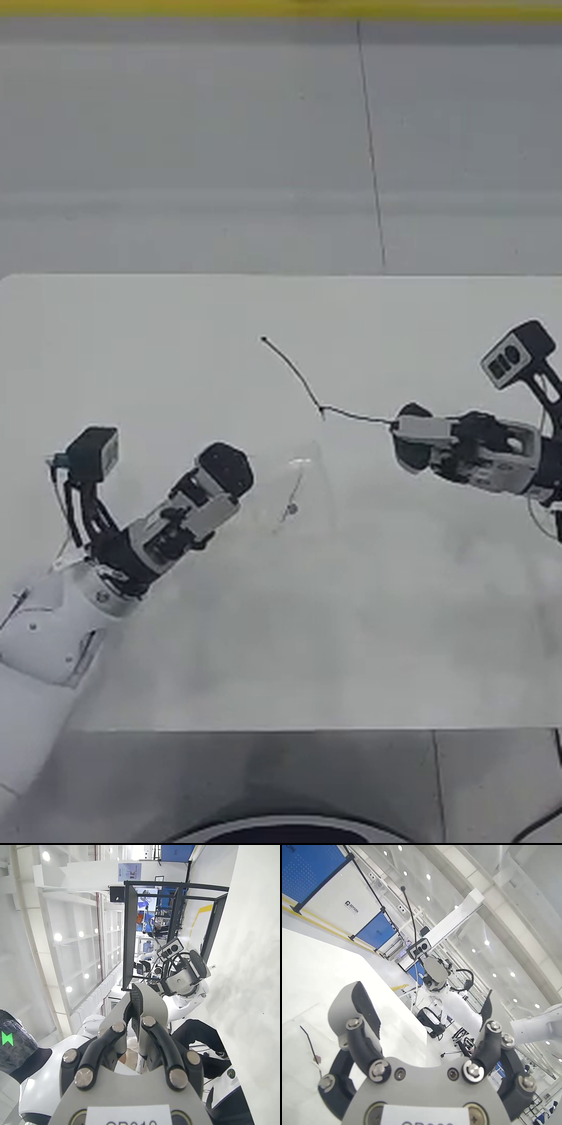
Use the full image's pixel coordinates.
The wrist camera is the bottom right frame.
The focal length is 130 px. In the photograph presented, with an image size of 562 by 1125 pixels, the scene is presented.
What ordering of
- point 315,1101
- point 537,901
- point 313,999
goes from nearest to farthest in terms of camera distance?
point 315,1101, point 313,999, point 537,901

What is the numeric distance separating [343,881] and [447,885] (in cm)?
387.0

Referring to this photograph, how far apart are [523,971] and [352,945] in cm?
557.9

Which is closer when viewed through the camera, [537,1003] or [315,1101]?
[315,1101]

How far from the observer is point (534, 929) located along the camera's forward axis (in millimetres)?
3327

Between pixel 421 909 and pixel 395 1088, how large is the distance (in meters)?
6.184

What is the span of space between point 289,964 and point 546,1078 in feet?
22.910

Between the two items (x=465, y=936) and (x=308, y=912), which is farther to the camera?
(x=465, y=936)

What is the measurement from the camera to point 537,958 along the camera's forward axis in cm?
351.5

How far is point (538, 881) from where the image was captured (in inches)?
97.96

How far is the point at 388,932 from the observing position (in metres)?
4.145

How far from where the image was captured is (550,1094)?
3.363 metres

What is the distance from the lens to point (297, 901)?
174.6 cm

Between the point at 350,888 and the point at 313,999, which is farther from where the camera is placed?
the point at 350,888

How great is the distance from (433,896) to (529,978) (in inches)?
188.62

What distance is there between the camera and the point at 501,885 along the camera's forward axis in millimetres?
3392

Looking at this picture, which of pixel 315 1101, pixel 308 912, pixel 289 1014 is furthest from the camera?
pixel 308 912

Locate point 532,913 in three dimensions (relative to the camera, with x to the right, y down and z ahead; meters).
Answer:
(2.990, -1.941, 3.136)

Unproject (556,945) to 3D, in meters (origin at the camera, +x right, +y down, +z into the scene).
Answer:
(3.635, -1.081, 3.065)

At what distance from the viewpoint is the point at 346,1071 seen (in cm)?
7.6

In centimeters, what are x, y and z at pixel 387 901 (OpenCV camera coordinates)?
(-135.7, -329.7, 491.7)

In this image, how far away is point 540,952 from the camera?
349.6 centimetres

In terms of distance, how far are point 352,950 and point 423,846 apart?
4446mm
